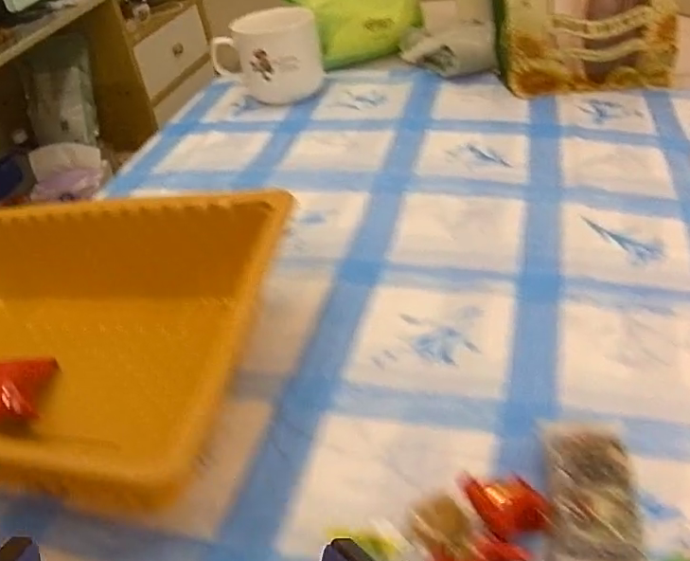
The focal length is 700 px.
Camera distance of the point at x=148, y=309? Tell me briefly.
Roughly 0.455 m from the viewpoint.
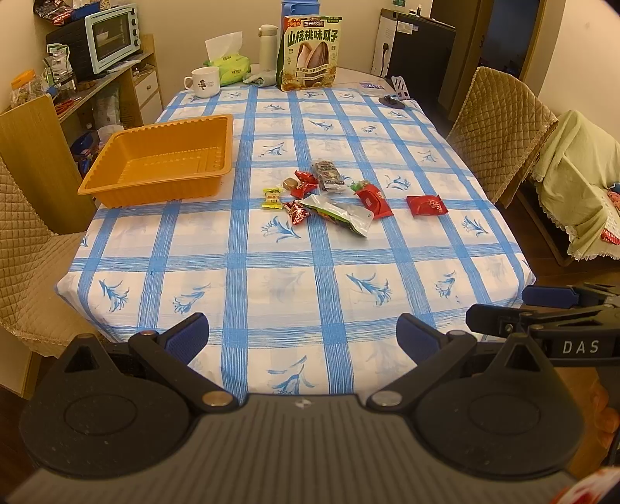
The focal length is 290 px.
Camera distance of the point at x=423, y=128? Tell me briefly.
Roughly 0.716 m from the viewpoint.
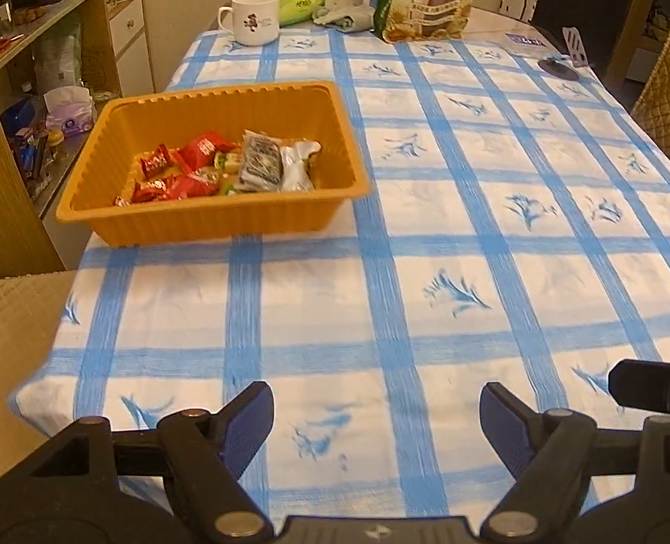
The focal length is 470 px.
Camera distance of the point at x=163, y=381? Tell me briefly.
Roughly 0.329 m from the viewpoint.
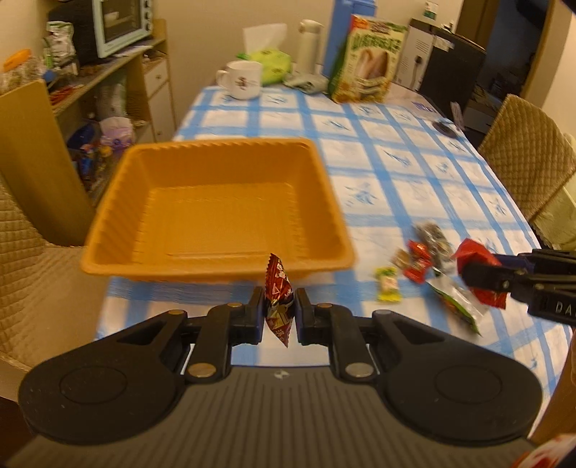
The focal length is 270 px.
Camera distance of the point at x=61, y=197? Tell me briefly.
Roughly 0.661 m from the viewpoint.
